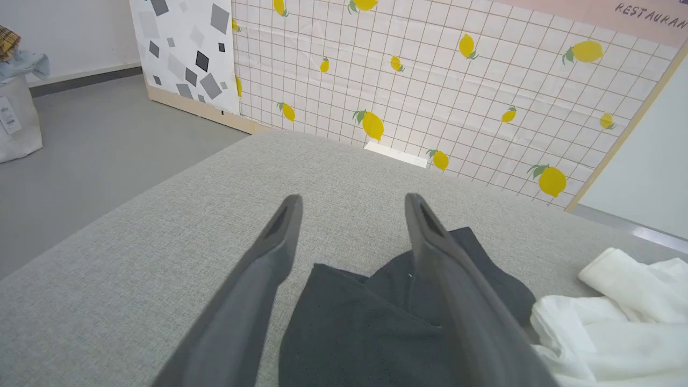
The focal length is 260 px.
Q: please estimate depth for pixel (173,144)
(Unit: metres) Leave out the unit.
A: 1.065
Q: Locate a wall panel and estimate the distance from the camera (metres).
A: (457,97), 0.806 m
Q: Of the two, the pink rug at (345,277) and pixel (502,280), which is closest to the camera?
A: pink rug not found
